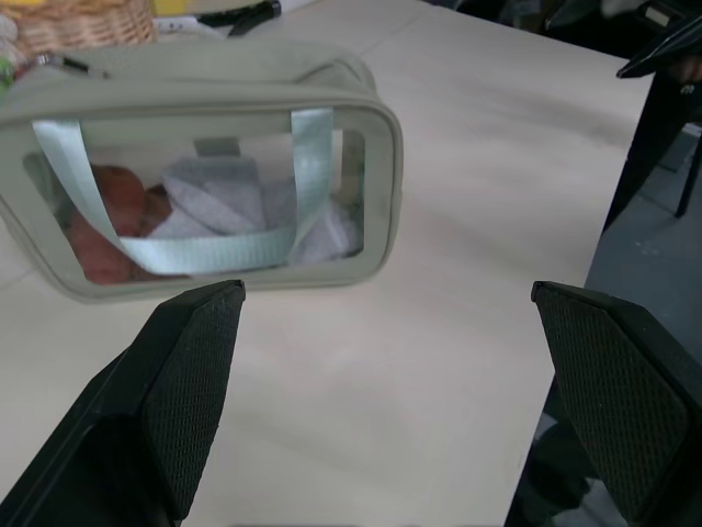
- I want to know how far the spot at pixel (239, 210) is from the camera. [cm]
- 31.2 cm.
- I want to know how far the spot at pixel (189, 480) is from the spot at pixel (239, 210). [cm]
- 25.8 cm.
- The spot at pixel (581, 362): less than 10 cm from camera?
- Yep.
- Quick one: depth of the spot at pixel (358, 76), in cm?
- 26.1 cm.
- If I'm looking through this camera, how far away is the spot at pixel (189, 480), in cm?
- 7.0 cm.
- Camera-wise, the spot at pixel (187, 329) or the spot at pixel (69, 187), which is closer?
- The spot at pixel (187, 329).
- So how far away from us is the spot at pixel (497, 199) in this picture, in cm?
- 41.3 cm.
